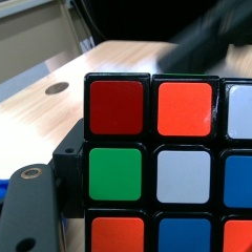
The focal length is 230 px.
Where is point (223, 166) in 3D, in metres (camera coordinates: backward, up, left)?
(-0.068, -0.012, -0.030)

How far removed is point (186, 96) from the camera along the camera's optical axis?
2.70 inches

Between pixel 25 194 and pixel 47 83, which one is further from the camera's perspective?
pixel 47 83

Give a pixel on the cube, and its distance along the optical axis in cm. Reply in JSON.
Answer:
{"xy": [184, 162], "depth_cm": 6.9}

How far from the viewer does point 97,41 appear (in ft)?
4.73

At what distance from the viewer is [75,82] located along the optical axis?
1.558 ft

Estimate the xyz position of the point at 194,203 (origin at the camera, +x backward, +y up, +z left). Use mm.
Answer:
(-70, -24, -22)

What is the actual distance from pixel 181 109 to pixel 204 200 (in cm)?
2.9

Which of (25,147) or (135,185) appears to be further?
(25,147)

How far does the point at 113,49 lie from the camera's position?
22.90 inches

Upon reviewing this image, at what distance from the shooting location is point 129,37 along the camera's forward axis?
1270 millimetres

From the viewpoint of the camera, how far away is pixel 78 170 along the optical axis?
7.6 cm

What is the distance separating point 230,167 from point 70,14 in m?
1.91

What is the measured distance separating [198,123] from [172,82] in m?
0.01

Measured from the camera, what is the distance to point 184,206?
7.0 cm

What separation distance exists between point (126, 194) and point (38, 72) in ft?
6.96

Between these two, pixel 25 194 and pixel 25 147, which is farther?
pixel 25 147

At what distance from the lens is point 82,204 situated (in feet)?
0.25
